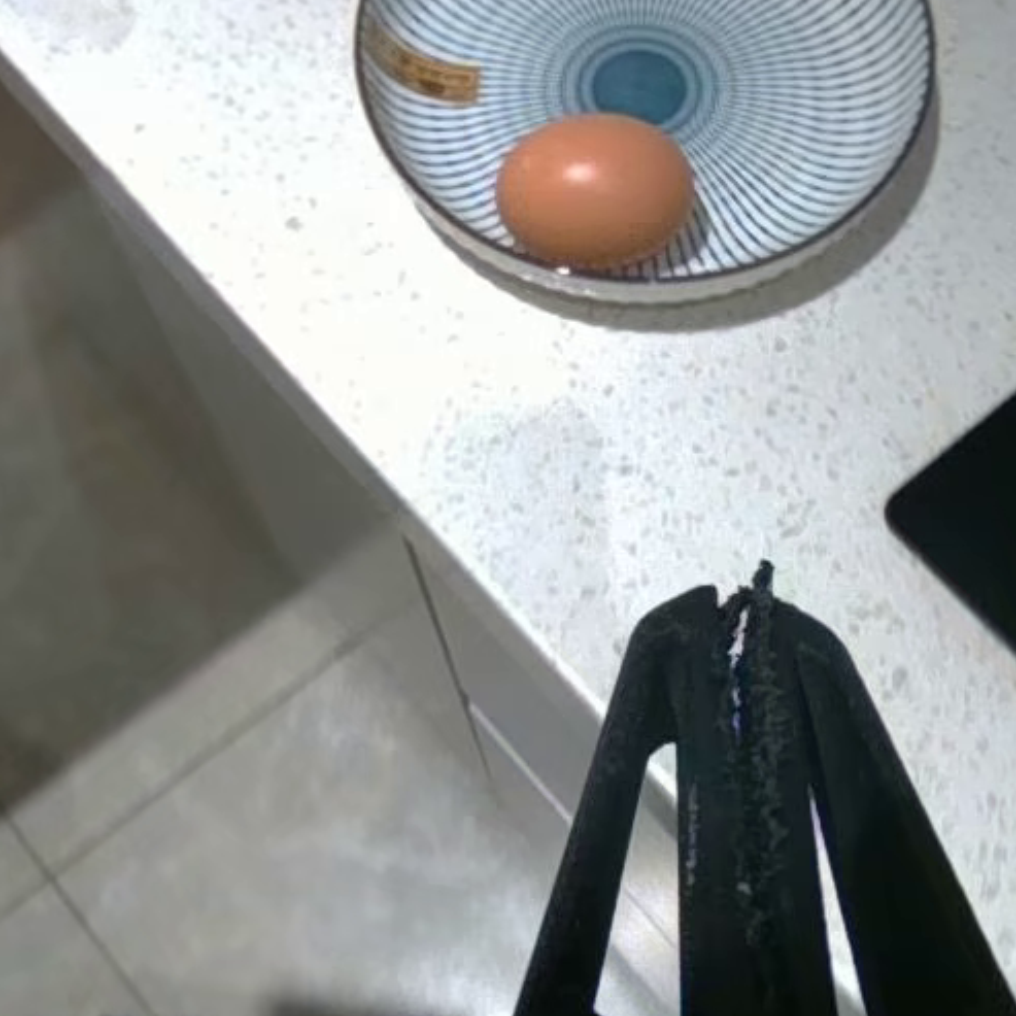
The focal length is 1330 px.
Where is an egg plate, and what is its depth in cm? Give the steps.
Position in the image: (761, 44)
Opposite edges: (376, 138), (918, 138)
Size in the image = 918 - 376 = 542 px
Actual size ≈ 16.9 cm
Distance = focal length × actual size / size in the image = 1330 × 16.9 / 542 = 41.5 cm
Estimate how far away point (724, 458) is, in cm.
40.5
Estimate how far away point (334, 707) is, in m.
1.287
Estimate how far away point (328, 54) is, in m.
0.451
